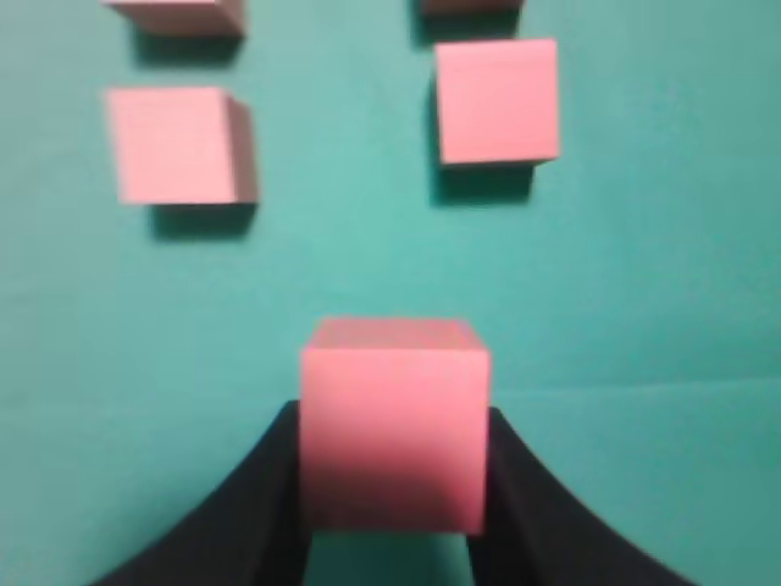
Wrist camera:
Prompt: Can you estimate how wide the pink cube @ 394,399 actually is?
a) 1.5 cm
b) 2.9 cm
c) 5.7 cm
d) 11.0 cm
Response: b)

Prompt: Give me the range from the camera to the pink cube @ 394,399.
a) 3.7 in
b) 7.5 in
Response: a)

